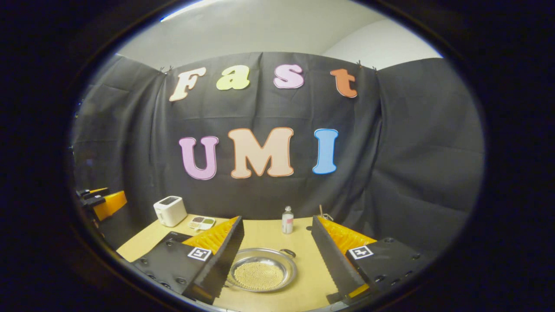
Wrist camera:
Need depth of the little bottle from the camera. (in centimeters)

67.8 cm, roughly.

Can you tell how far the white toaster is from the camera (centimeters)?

Around 59.8 cm.

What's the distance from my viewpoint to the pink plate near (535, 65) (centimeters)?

I don't see the pink plate anywhere in the frame.

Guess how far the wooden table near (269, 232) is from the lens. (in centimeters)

71.4 cm.

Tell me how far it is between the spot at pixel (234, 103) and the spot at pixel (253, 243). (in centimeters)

About 92.1 cm, straight-line.

